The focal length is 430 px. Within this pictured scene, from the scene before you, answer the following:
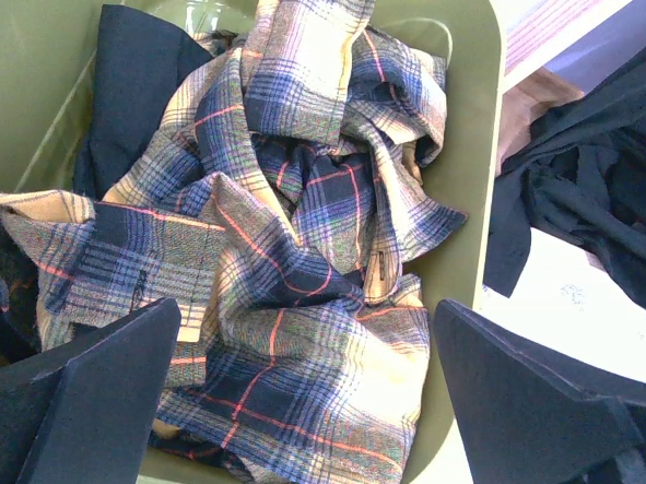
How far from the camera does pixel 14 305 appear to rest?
181mm

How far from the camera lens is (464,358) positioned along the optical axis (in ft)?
0.402

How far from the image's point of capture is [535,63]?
1.157ft

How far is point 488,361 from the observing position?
0.106 metres

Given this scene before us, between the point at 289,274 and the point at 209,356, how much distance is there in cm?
5.9

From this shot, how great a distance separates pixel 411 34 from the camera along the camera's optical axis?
14.30 inches

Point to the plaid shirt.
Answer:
(291,238)

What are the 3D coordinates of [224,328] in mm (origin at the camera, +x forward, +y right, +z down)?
(213, -50, 44)

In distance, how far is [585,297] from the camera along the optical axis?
522 millimetres

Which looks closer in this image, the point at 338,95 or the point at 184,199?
the point at 184,199

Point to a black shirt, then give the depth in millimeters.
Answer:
(138, 74), 259 millimeters

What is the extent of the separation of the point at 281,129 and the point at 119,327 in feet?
0.478

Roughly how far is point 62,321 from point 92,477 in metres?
0.091

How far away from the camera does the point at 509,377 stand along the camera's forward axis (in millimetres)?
94

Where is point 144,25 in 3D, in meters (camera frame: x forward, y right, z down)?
(0.258, -0.108, -0.131)

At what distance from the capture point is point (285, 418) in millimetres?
186

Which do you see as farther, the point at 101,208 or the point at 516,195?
the point at 516,195

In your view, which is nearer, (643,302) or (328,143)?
(328,143)

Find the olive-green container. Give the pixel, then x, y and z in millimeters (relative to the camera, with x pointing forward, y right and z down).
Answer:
(28,107), at (235, -165, -76)

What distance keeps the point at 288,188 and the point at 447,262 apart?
108 mm
